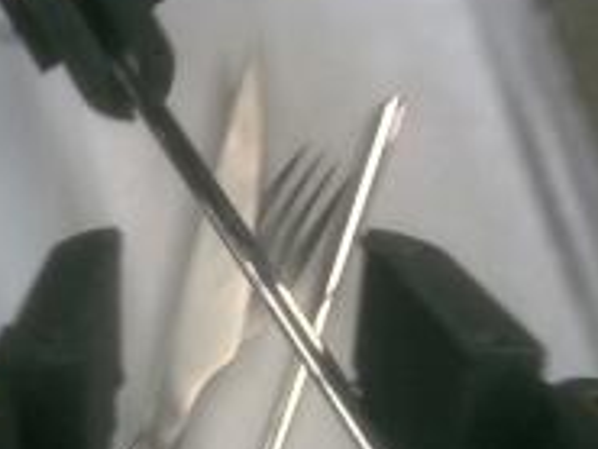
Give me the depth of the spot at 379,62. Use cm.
25.1
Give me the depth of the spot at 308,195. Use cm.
23.4
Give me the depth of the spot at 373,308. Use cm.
9.8
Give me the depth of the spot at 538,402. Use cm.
7.5
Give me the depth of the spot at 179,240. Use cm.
22.1
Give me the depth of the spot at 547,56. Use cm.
26.3
